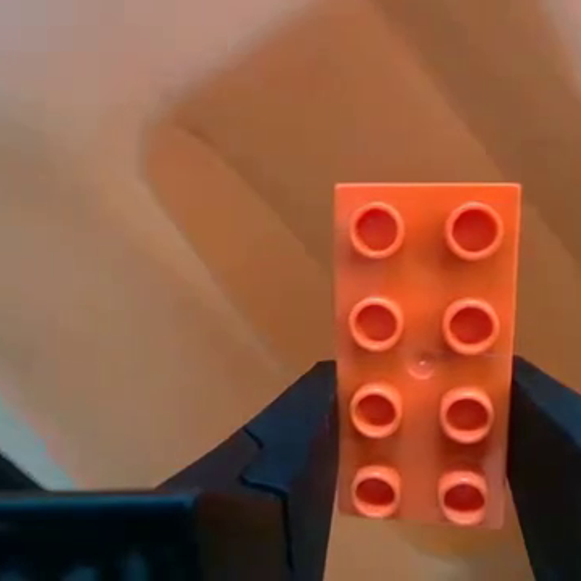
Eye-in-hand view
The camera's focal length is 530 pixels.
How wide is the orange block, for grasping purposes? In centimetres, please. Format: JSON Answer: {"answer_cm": 3}
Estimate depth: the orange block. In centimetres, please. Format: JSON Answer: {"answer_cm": 9}
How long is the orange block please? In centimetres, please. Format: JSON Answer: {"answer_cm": 6}
